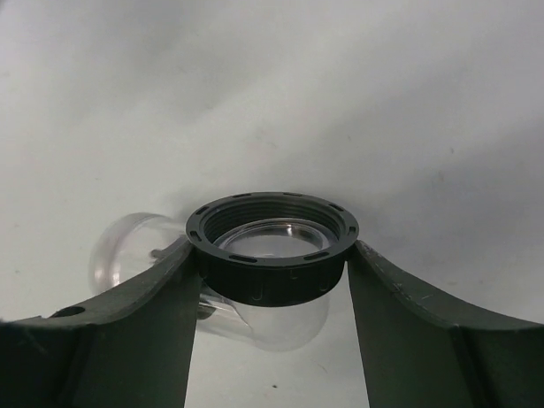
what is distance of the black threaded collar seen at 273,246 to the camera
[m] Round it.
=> 0.18 m
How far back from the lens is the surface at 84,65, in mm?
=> 255 mm
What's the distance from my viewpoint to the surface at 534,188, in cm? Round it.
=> 18 cm
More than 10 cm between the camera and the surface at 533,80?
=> yep
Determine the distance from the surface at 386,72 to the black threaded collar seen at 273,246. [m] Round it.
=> 0.12 m
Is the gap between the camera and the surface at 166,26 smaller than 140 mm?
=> nope
